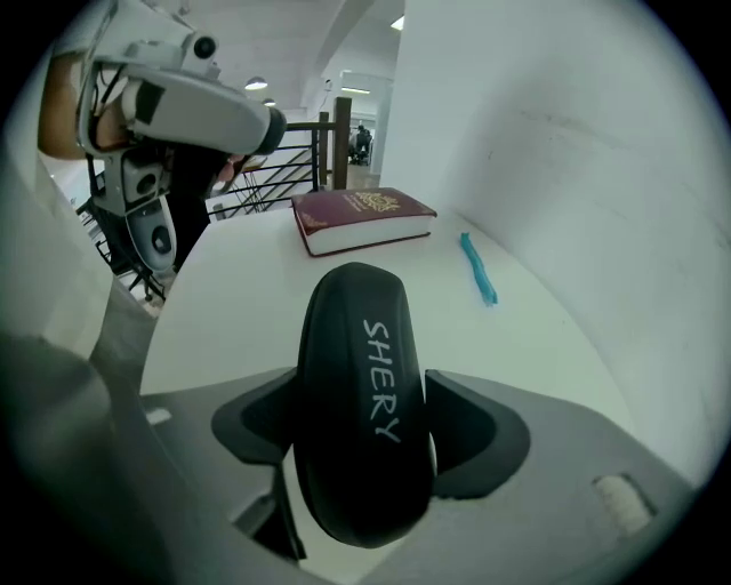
Input: Tell me the distance between the maroon book at [364, 218] and the teal strip at [479, 269]. Report lengths in centimetres.
Output: Close to 18.0 centimeters.
Input: Pixel [303, 134] vs the maroon book at [364, 218]: is the first one farther from the camera? (yes/no)
Output: Yes.
Input: I want to know how far the teal strip at [479, 269] is from the camera. Report lengths in centimetres.
Output: The depth is 22.8 centimeters.
Input: depth from camera for pixel [370, 153]
Report lengths in centimetres.
Output: 408.6 centimeters from the camera.
Input: how far away is pixel [464, 299] from the camera in this shot
Report lengths in centimetres.
Output: That's 19.5 centimeters.
Input: How far off is pixel [489, 328] from whoever took this picture? Report lengths in centimetres.
Output: I'd estimate 16.8 centimeters.
